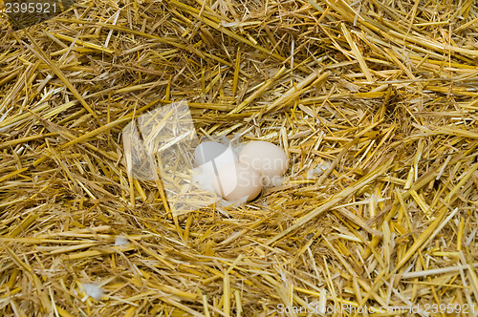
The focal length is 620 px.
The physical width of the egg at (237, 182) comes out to 0.043 meters.
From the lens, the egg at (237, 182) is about 0.687 meters away.
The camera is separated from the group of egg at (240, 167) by 0.691 meters.
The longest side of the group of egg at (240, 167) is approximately 0.100 meters.
